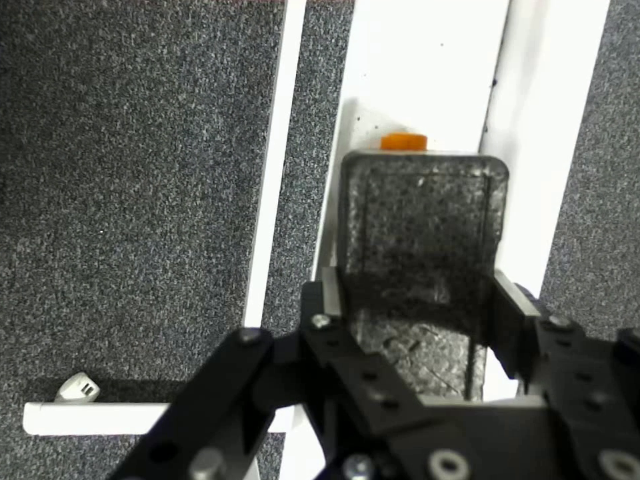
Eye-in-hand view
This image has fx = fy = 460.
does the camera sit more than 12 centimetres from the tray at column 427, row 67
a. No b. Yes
b
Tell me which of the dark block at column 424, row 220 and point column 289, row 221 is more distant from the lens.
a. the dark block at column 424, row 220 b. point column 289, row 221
b
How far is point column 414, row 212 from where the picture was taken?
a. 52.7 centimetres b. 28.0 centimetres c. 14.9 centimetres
c
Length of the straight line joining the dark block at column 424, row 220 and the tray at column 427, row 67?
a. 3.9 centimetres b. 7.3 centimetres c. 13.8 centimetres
b
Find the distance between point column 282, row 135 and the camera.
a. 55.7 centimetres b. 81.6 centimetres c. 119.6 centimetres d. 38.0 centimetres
b
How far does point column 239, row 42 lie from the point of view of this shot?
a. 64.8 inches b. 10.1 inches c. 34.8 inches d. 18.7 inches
c
